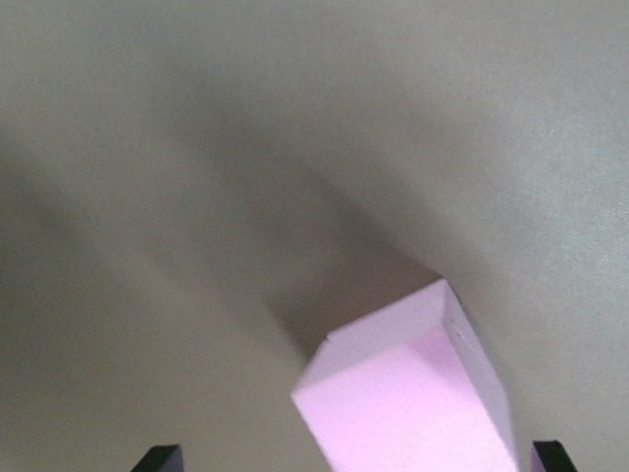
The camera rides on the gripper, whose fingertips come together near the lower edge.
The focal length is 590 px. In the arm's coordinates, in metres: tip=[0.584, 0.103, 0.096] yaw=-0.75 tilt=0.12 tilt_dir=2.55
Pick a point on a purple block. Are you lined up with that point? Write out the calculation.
Purple block: at (399, 396)
Going straight down, the gripper lands at: (379, 391)
Gap right in the image ≈ 0.007 m
Gap up in the image ≈ -0.002 m
Image right, in the arm's axes = (cos(yaw), sin(yaw)) = (cos(-0.75), sin(-0.75)) = (0.732, -0.682)
Image up, in the arm's axes = (-sin(yaw), cos(yaw)) = (0.682, 0.732)
Move = gap right * image right + gap up * image up = 0.007 * (0.732, -0.682) + (-0.002) * (0.682, 0.732) = (0.004, -0.006) m
Target = tip + move = (0.584, 0.103) + (0.004, -0.006) = (0.588, 0.097) m
Length of the move = sqrt(0.004^2 + (-0.006)^2) = 0.007 m
Lined up (within 0.02 m)? 0.007 < 0.02, so yes
